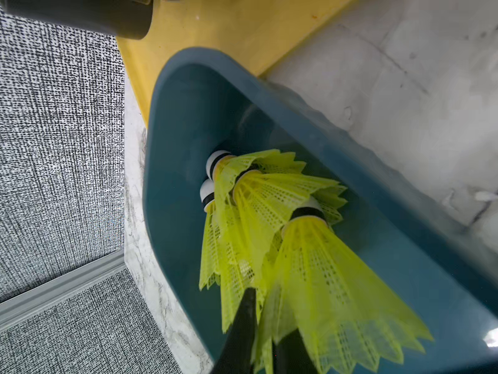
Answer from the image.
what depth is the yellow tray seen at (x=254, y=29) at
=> About 13.2 cm from the camera.
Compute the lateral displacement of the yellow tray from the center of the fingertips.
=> Estimate: 0.6 cm left.
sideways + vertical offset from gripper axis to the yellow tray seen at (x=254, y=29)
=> It's 0.6 cm left and 10.9 cm up in the gripper's frame.
